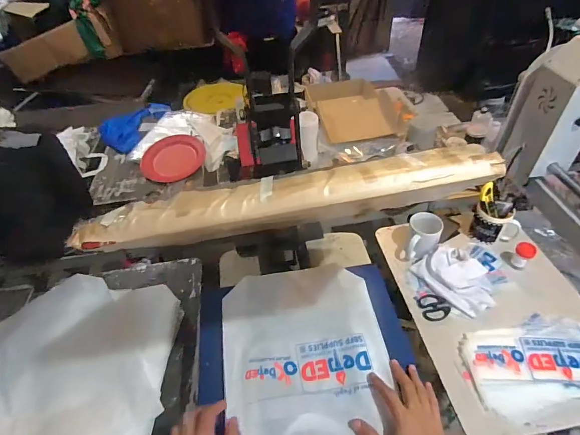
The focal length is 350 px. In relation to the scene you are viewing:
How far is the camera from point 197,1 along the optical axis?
6.999 ft

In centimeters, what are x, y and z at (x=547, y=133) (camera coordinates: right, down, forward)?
(78.7, -25.6, 107.8)

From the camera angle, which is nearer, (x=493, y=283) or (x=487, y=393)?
(x=487, y=393)

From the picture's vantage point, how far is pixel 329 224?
101.2cm

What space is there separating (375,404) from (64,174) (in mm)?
994

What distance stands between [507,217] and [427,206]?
21.8 centimetres

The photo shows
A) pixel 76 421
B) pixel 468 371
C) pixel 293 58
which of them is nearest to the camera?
pixel 76 421

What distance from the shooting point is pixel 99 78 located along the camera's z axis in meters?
2.09

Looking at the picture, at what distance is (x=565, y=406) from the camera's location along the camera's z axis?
0.66m

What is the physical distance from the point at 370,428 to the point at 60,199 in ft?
3.26

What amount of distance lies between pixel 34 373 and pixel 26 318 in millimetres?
148

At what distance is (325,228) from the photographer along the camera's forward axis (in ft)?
3.31

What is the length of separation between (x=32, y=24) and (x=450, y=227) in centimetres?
234.6

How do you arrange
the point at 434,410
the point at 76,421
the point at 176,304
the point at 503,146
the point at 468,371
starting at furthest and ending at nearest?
the point at 503,146 → the point at 176,304 → the point at 468,371 → the point at 76,421 → the point at 434,410

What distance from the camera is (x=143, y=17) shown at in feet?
7.04

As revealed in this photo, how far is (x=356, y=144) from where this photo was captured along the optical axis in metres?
1.26

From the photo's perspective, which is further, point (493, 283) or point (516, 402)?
point (493, 283)

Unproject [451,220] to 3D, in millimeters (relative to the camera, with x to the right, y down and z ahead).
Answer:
(461, 9, 1009)

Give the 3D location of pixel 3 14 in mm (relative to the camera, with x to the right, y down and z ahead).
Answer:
(-1492, -1057, 1837)

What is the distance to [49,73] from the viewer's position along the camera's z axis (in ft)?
6.18

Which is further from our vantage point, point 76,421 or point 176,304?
point 176,304

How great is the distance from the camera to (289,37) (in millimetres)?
2412

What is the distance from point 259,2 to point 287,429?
244.9 cm
